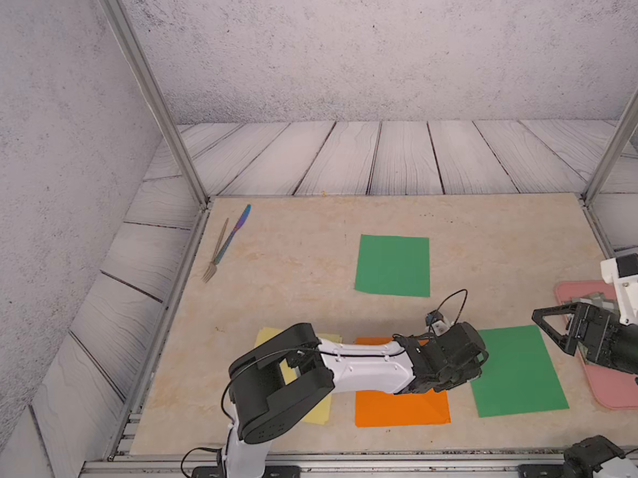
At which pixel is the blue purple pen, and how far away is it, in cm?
(245, 213), 121.0 cm
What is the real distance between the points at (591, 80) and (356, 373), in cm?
90.3
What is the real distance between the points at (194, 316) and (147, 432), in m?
0.26
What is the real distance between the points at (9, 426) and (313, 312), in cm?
55.7
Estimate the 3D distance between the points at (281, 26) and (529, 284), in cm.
84.5
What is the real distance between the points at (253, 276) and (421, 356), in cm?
56.1
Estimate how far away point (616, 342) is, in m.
0.49
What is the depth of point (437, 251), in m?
1.12
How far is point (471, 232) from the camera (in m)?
1.15
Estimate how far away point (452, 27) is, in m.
0.90
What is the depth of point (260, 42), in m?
0.93
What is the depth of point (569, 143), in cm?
113.4
